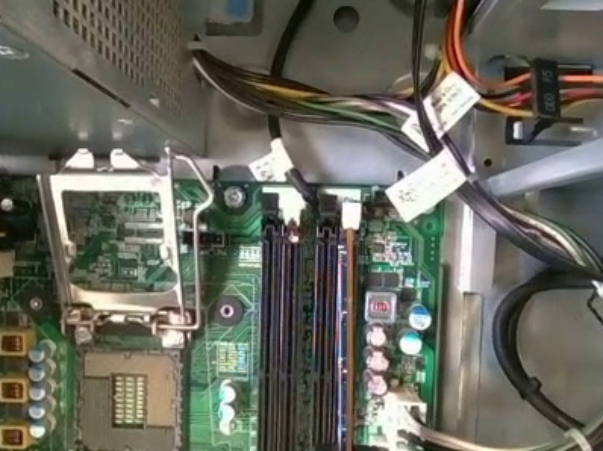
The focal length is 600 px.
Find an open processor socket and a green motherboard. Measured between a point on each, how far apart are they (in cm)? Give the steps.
Open processor socket: pixel (126, 410), depth ≈ 23.5 cm
Green motherboard: pixel (221, 410), depth ≈ 23.1 cm
Difference across the image ≈ 3.8 cm
Depth difference = 23.5 − 23.1 = 0.4 cm
Total distance = √(difference across the image² + depth difference²) = √(3.8² + 0.4²) = 3.8 cm
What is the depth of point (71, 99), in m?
0.13
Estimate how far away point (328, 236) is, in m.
0.22
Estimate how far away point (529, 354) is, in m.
0.24
